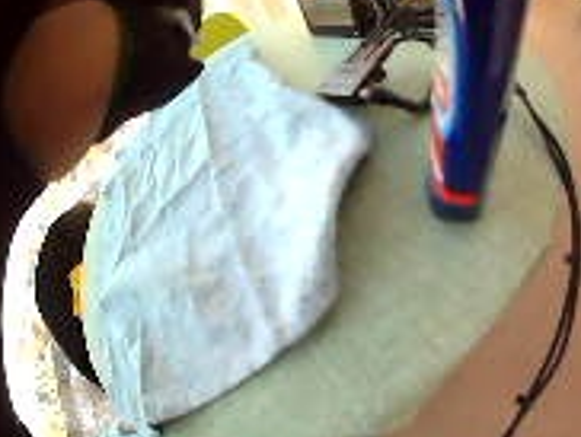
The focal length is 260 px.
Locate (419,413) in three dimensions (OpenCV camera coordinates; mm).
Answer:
(62, 109, 104)

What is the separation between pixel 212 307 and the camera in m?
0.191

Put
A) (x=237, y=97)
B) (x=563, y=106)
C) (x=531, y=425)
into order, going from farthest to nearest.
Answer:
(x=237, y=97)
(x=563, y=106)
(x=531, y=425)

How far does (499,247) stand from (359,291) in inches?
3.62

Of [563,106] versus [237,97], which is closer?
[563,106]

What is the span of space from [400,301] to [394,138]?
12.5cm

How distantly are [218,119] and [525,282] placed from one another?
342mm

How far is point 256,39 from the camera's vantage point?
41.2cm

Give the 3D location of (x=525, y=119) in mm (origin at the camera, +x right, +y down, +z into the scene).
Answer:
(181, -89, 142)

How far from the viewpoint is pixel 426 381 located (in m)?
0.110

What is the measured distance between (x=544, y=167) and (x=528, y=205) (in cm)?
4.0

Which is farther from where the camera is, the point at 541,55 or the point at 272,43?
the point at 272,43

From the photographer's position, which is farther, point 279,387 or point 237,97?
point 237,97

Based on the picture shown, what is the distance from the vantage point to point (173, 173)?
29.7cm

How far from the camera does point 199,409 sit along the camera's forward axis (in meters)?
0.168

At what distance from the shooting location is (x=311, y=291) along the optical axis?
0.154 metres

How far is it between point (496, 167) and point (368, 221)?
0.100 metres

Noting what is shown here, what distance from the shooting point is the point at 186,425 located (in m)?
0.168

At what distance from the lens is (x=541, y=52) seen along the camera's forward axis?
0.161 metres

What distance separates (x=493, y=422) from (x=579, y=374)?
2.48 inches

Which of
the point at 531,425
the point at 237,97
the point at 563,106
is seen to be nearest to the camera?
the point at 531,425

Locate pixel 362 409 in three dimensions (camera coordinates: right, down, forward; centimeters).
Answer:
(3.3, 11.0, 11.9)

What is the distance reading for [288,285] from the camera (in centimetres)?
16.0
